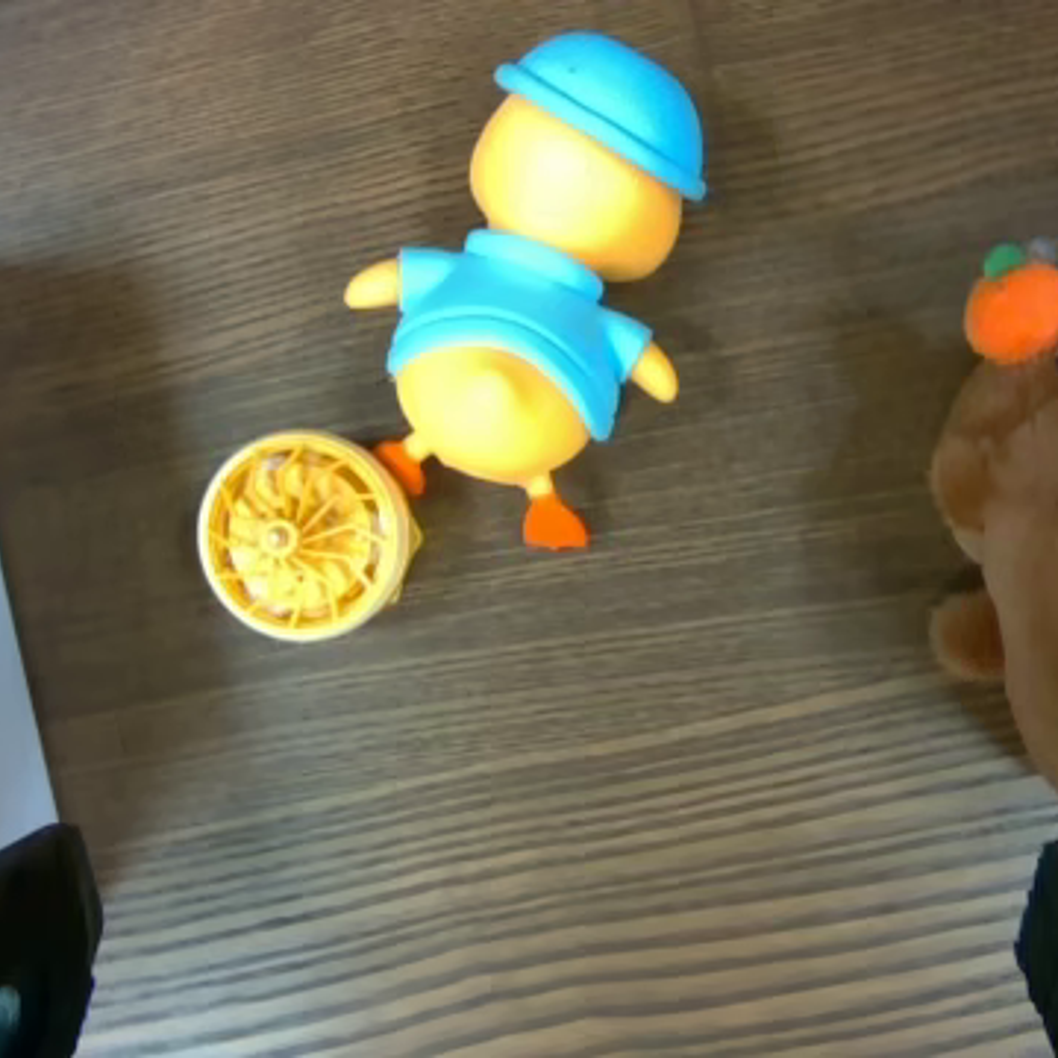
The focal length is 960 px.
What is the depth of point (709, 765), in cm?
24.9
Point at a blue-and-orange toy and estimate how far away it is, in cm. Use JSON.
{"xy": [515, 357], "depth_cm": 20.2}
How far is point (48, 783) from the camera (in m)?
0.259
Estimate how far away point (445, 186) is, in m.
0.252
